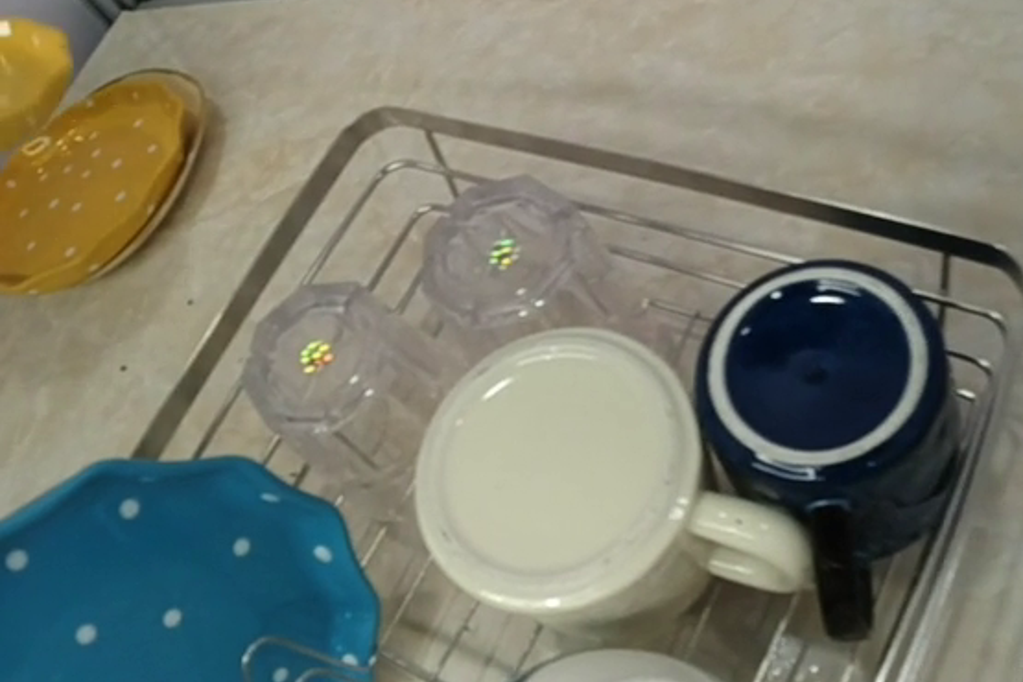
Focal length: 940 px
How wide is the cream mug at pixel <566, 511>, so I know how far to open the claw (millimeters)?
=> 87 mm, roughly.
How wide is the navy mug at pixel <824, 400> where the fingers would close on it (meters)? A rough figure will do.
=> About 0.07 m.
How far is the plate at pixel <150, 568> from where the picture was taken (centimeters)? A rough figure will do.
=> The depth is 31 cm.
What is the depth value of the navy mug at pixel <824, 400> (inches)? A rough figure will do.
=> It's 11 in away.
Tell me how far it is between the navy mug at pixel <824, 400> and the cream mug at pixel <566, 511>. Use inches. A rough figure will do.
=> Roughly 4 in in a straight line.
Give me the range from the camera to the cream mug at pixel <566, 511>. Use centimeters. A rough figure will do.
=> About 30 cm.
